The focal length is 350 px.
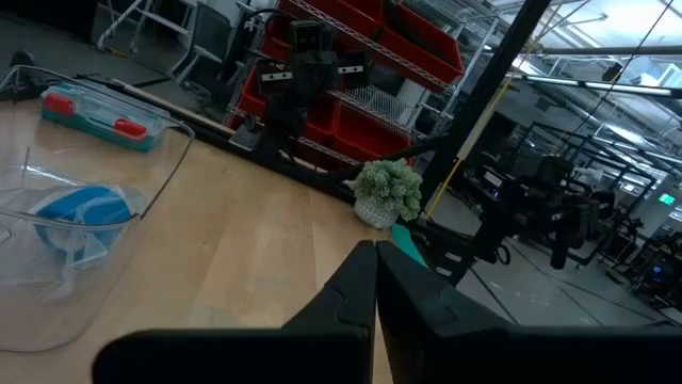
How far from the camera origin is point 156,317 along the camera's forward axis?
0.27 meters

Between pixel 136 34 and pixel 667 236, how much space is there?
23.069 ft

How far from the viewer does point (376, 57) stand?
2.18m

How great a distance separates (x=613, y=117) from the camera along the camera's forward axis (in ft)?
15.40

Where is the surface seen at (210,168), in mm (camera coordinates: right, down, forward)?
(-221, -45, 573)

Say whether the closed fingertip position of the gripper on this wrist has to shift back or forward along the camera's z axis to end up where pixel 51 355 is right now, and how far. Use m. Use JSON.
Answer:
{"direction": "forward", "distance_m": 0.100}

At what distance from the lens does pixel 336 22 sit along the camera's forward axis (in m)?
1.99

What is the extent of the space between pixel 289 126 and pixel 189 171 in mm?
248

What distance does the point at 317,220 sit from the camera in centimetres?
59.2

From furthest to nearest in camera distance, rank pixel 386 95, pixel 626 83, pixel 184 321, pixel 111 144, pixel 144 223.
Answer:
pixel 626 83 > pixel 386 95 > pixel 111 144 > pixel 144 223 > pixel 184 321

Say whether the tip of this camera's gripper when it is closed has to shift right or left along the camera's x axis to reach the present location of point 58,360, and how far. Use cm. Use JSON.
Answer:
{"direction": "left", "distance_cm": 18.4}

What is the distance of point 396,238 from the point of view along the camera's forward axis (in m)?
0.69

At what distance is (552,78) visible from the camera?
189.72 inches

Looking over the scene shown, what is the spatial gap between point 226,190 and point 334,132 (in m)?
1.68

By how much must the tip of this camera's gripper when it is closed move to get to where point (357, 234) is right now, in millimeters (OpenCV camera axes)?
(16, 52, 516)

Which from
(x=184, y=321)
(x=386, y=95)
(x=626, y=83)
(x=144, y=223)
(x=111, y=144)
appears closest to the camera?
(x=184, y=321)

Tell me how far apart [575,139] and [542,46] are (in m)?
1.39

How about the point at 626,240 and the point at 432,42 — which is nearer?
the point at 432,42

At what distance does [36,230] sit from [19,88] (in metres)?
0.38

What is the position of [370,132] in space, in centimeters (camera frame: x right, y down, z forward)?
(18.3, -41.9, 232.7)

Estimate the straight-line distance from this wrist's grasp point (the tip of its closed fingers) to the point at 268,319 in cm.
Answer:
25.4

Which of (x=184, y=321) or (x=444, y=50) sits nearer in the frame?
(x=184, y=321)

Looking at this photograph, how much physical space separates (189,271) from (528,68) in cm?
579.7

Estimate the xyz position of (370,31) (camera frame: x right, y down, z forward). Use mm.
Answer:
(163, -976, 2053)

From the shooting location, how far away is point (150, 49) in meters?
4.25

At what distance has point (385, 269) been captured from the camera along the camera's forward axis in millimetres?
85

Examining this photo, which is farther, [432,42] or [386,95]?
[386,95]
